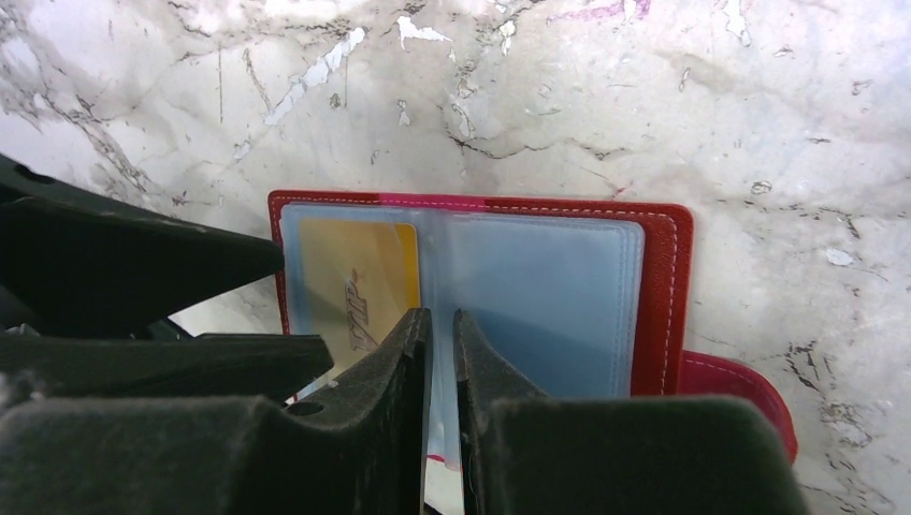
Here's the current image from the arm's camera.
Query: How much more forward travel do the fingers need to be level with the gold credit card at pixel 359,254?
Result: 3 centimetres
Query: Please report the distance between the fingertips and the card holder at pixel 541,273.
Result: 3 centimetres
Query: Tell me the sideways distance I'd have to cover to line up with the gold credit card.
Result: left 3 centimetres
